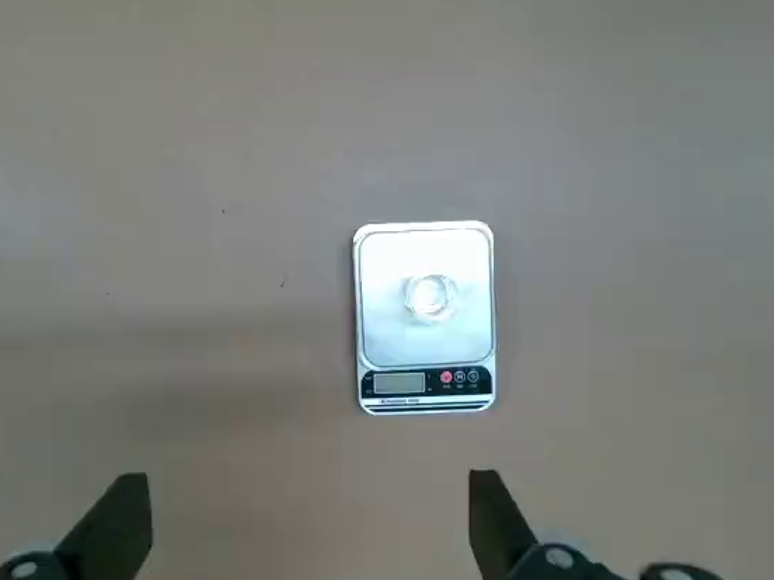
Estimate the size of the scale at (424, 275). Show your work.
Real span ≈ 20.1 cm
Edges: (422, 223), (427, 412)
Span in pixels = √((427 - 422)² + (412 - 223)²) = 189 px
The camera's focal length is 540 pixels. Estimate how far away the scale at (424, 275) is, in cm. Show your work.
Depth = focal length × real span / span in pixels = 540 × 20.1 / 189 = 57.4 cm
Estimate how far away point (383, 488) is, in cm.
59.9
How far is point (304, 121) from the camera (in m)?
0.579
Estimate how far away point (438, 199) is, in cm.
58.4
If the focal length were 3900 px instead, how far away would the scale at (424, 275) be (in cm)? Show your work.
Depth = focal length × real span / span in pixels = 3900 × 20.1 / 189 = 414.8 cm
